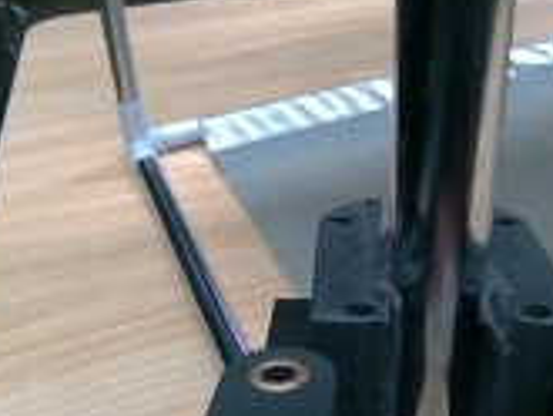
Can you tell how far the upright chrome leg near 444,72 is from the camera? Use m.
0.07 m

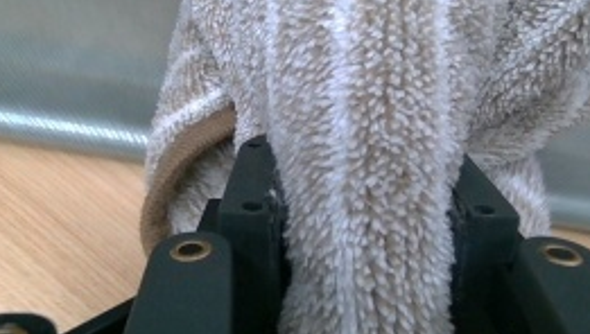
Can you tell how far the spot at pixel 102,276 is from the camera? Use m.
0.13 m

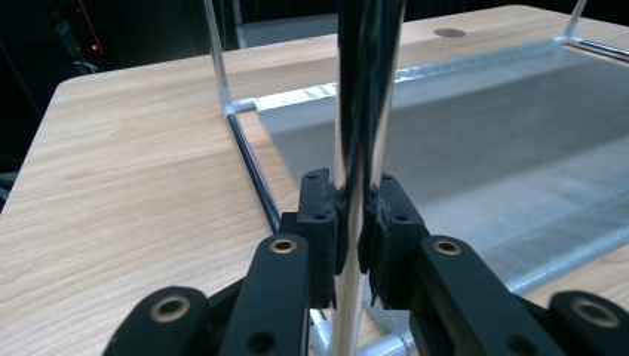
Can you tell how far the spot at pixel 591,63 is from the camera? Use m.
0.40 m

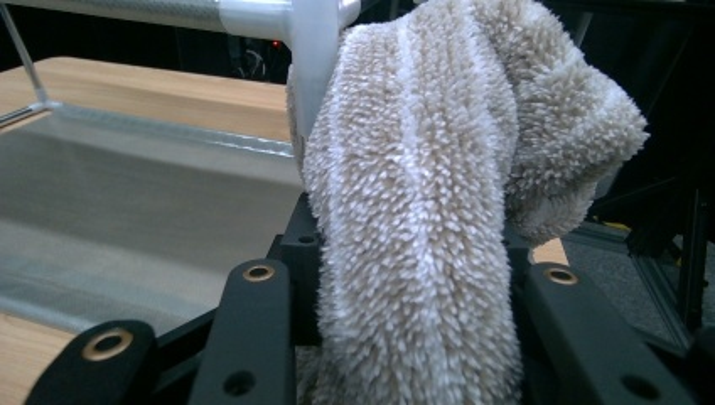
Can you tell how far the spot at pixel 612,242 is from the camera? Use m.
1.27 m

